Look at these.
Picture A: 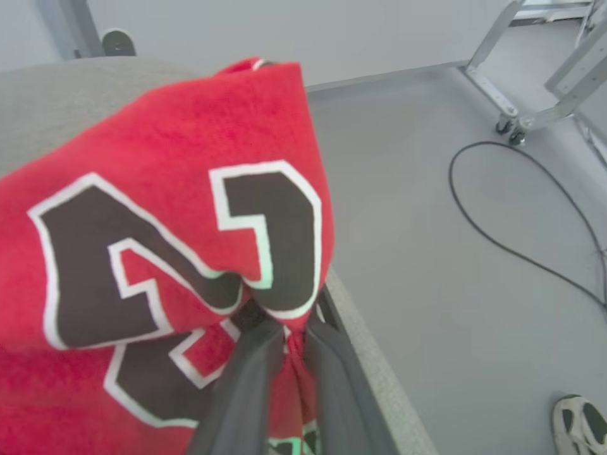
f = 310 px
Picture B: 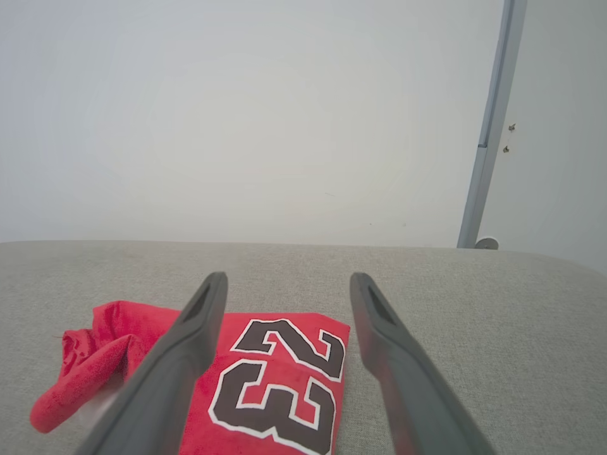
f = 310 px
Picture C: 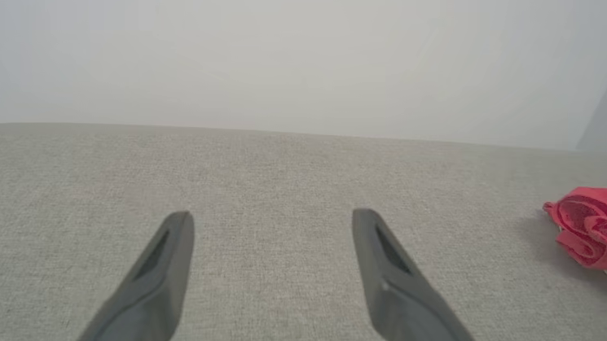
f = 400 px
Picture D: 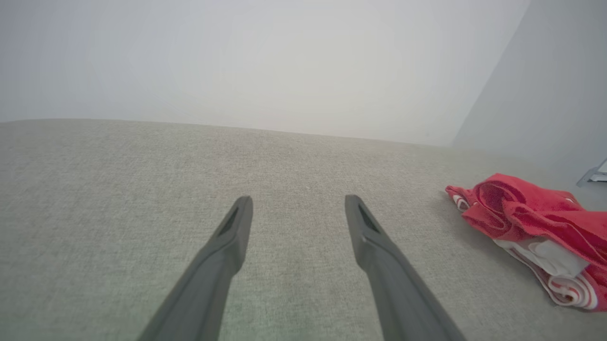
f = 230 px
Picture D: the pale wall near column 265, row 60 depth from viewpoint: 49.2 cm
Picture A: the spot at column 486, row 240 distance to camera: 58.5 cm
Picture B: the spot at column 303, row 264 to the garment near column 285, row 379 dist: 21.6 cm
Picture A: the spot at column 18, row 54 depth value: 35.2 cm
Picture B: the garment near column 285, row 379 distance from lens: 19.1 cm
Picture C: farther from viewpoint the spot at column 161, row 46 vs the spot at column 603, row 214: the spot at column 161, row 46
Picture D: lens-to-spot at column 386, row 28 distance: 49.2 cm
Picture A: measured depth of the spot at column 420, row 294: 52.8 cm
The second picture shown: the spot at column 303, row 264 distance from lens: 40.1 cm
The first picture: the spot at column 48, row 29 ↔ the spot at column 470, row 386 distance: 75.0 cm
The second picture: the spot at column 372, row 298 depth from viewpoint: 9.3 cm
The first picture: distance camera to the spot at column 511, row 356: 49.4 cm
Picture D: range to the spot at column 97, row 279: 14.2 cm
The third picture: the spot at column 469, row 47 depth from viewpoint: 65.0 cm
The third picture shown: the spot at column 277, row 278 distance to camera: 25.9 cm
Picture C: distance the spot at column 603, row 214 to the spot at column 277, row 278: 22.7 cm
